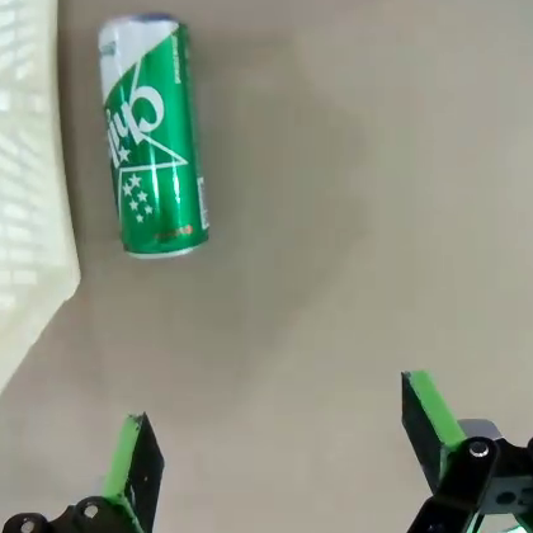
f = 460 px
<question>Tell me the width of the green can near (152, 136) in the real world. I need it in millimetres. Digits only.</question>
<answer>48</answer>
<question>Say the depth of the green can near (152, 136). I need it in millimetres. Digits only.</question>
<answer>232</answer>
